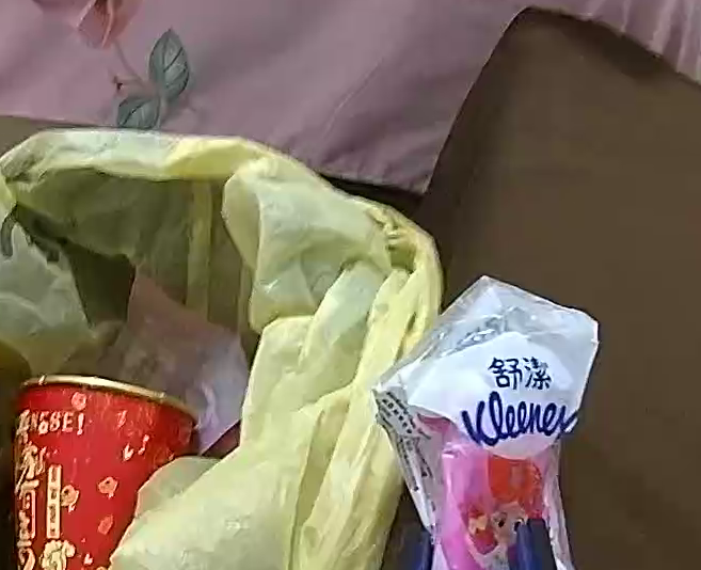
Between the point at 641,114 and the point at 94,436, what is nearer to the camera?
the point at 94,436

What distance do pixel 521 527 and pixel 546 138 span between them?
0.649 feet

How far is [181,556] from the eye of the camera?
13.1 cm

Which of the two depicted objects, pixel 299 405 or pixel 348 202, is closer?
pixel 299 405

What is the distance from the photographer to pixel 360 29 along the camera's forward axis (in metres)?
0.46

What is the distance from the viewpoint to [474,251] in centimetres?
20.9

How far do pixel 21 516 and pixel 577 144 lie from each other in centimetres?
26.2

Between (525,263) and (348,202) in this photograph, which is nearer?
(525,263)

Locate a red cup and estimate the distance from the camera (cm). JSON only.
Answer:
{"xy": [85, 488], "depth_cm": 19.8}

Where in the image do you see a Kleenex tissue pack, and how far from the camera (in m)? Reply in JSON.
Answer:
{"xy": [496, 445], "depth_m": 0.115}

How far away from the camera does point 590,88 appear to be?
12.18 inches

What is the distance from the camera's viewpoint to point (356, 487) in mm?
147

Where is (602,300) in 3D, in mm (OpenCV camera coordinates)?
(82, 4, 203)

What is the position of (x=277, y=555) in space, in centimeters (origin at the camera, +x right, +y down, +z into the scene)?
(-1.8, 6.0, 13.8)

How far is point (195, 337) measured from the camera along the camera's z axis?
25.3cm

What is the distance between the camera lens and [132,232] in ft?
0.83

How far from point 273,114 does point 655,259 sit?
37.7 centimetres

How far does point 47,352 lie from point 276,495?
0.421ft

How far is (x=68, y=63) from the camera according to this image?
57.1 cm
